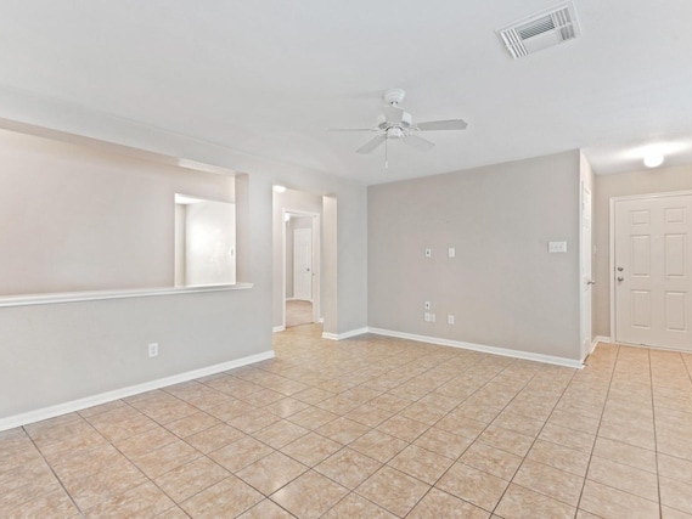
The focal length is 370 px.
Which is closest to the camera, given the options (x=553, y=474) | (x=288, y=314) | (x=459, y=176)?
(x=553, y=474)

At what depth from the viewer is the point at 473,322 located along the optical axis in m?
4.75

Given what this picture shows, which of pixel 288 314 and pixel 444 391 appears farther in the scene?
pixel 288 314

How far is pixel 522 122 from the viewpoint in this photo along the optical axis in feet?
10.3

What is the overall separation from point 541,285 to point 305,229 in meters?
6.62

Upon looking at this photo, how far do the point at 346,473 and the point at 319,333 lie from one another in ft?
12.5

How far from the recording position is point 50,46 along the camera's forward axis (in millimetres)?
2147

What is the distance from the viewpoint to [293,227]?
10082 millimetres

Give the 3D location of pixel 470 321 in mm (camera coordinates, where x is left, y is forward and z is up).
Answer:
(-1649, 4783, -821)

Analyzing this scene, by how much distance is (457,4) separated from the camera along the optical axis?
171 centimetres

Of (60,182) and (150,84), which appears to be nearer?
(150,84)

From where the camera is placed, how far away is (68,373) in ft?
9.86

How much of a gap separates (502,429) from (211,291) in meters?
3.02

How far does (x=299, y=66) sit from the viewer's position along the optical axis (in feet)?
7.52

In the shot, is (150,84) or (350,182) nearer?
(150,84)

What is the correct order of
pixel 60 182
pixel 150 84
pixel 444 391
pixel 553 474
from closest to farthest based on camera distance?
pixel 553 474
pixel 150 84
pixel 444 391
pixel 60 182

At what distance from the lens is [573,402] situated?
9.84 feet

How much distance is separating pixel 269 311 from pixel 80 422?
2.05 metres

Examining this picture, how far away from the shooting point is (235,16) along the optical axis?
185 centimetres

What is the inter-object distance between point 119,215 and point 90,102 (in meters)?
1.79

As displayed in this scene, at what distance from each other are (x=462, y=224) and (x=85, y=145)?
4170mm

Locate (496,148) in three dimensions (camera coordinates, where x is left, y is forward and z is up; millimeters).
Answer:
(-1645, 3919, 1203)

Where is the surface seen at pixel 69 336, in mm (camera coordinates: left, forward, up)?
(2210, 3021, -615)
